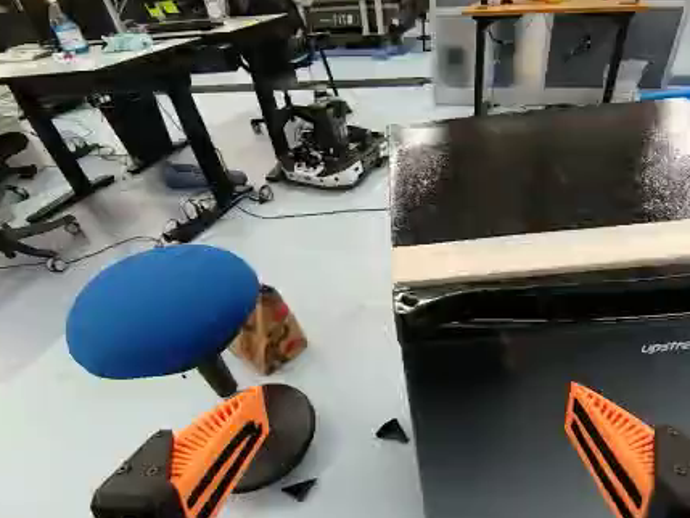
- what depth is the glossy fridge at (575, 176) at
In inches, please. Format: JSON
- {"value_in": 15.2}
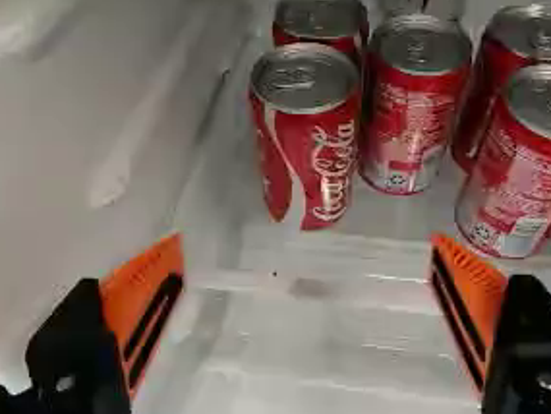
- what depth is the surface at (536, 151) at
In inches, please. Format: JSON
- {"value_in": 7.9}
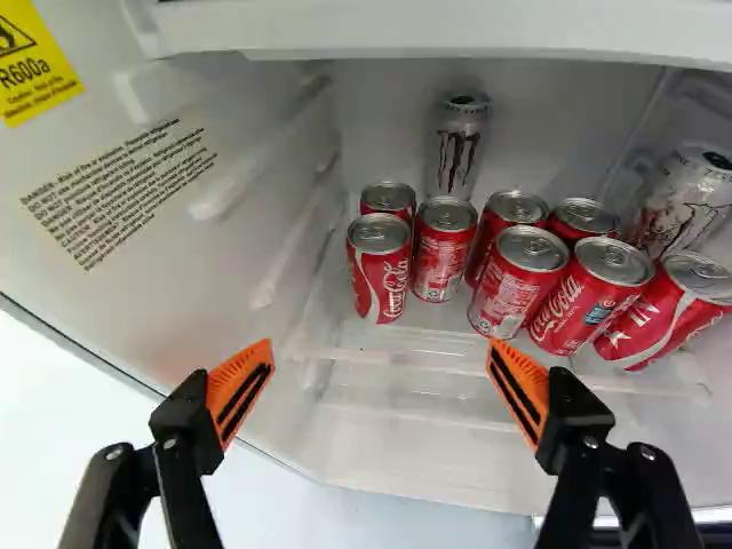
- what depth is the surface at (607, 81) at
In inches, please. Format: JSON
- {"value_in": 11.5}
